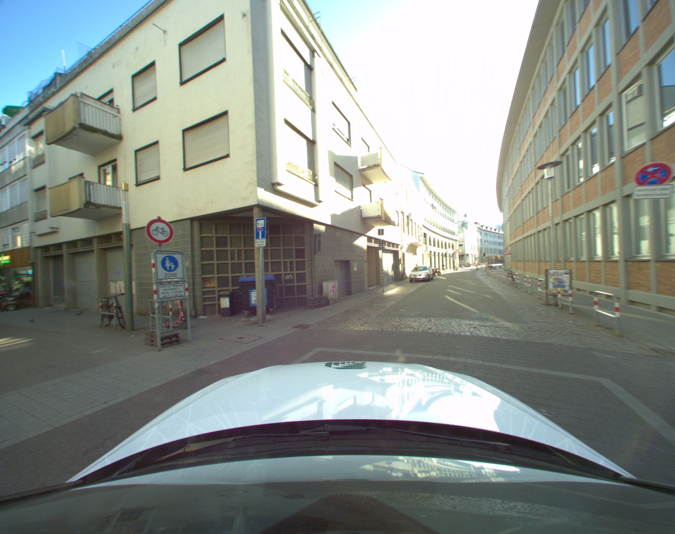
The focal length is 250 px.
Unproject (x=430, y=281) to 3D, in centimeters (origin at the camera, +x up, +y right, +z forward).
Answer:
(-135, 741, 2122)

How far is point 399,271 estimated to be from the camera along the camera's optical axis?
996 inches

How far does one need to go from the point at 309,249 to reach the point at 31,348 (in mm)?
8234

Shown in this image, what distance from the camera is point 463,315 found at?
7227 millimetres

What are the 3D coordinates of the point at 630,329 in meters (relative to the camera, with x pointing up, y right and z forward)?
(-1.39, 6.30, 5.51)

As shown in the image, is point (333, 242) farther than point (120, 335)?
Yes

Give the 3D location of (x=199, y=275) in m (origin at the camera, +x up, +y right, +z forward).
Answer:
(-0.37, -5.32, 9.44)

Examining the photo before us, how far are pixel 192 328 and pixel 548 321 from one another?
9.75 m

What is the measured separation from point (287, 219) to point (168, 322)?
17.9 feet

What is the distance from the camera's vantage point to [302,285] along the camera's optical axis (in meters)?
10.7

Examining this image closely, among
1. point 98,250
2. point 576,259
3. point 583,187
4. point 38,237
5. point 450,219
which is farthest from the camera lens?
point 450,219

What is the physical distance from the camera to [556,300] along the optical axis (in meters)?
9.68

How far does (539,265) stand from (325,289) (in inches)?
604

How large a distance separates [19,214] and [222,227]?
719 inches

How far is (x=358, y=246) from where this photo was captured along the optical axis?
604 inches

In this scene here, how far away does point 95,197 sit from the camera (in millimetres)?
10234

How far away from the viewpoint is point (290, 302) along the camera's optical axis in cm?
1057

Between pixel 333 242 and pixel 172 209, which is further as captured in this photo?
pixel 333 242

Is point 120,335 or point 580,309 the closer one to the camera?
point 120,335

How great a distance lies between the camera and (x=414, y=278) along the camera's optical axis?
22.2 m

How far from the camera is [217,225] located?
9.65m

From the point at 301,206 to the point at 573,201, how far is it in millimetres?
12200

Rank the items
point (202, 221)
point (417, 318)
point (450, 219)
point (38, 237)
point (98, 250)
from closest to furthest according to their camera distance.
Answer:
point (417, 318) < point (202, 221) < point (98, 250) < point (38, 237) < point (450, 219)
